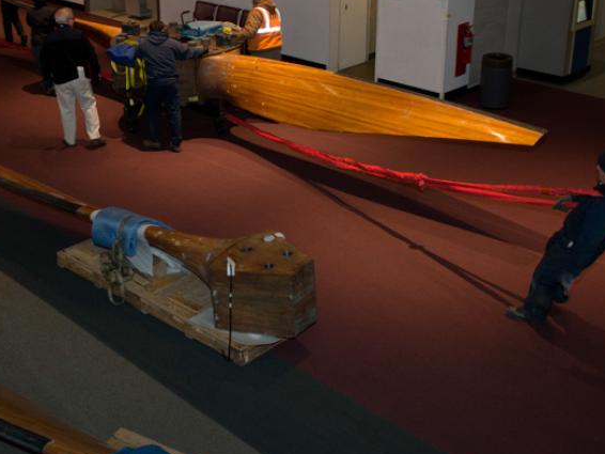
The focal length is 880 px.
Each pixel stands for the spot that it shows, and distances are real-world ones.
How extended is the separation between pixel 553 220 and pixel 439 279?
1.79 meters

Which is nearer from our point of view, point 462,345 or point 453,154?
point 462,345

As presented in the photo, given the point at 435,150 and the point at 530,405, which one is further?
the point at 435,150

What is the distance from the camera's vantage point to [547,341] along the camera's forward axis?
6.65m

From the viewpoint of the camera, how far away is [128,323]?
22.3ft

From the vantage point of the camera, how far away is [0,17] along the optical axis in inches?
664

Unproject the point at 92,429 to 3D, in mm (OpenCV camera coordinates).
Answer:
(-1348, 1302, 5603)

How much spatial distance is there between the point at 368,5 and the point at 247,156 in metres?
4.30

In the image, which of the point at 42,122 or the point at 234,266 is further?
the point at 42,122

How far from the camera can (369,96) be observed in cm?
938

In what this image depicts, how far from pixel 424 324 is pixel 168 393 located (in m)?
2.09

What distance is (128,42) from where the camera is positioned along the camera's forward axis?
11126 millimetres

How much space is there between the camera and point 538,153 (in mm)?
10397

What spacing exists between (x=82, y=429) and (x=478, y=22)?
8.63 m

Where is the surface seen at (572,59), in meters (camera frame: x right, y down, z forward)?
(3.93, -2.45, 12.88)

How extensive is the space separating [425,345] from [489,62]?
245 inches

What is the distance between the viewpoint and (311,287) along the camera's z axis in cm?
637

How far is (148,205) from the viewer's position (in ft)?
29.1

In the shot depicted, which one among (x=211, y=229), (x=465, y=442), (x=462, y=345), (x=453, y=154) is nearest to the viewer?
(x=465, y=442)

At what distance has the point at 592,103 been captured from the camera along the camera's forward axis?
477 inches

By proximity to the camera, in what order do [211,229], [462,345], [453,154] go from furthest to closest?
[453,154], [211,229], [462,345]

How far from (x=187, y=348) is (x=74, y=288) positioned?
1381mm

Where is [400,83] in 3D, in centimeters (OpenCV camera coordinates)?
(137, -202, 1236)
